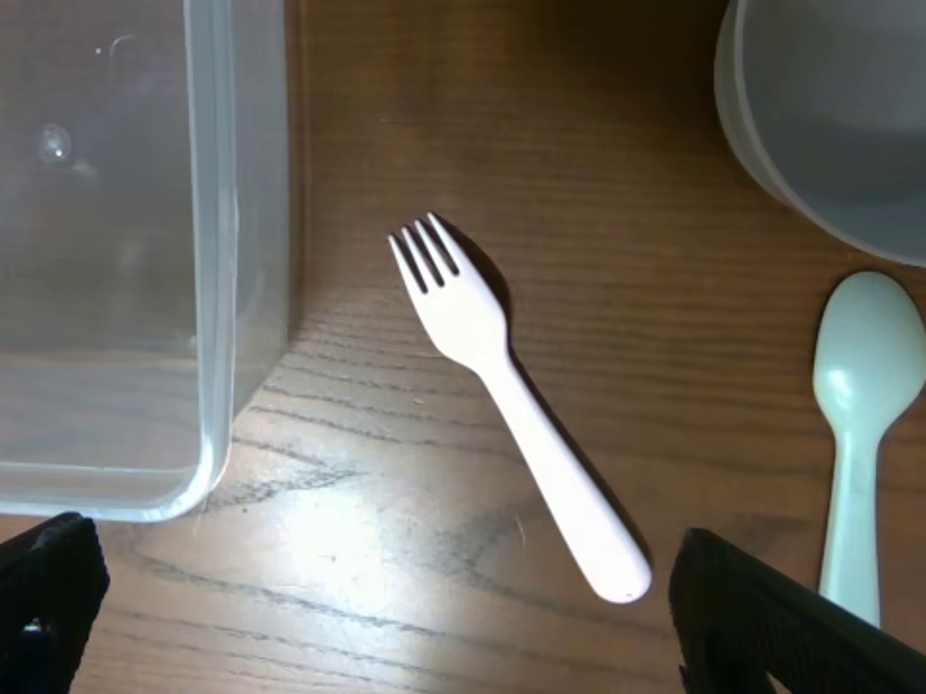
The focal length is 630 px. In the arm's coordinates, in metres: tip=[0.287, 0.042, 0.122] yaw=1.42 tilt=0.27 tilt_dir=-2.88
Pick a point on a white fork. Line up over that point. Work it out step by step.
White fork: pixel (517, 403)
Spot straight below the gripper: (420, 372)
Offset right in the picture ≈ 0.036 m
Offset up in the picture ≈ -0.010 m
Picture right, in the arm's axes = (cos(yaw), sin(yaw)) = (cos(1.42), sin(1.42)) = (0.150, 0.989)
Picture up, in the arm's axes = (-sin(yaw), cos(yaw)) = (-0.989, 0.150)
Move = offset right × picture right + offset up × picture up = 0.036 × (0.150, 0.989) + (-0.010) × (-0.989, 0.150) = (0.015, 0.034) m
New position = tip + move = (0.287, 0.042) + (0.015, 0.034) = (0.302, 0.076) m
Length of the move = √(0.015² + 0.034²) = 0.037 m
Lined up already (within 0.02 m)? 0.037 ≥ 0.02, so no
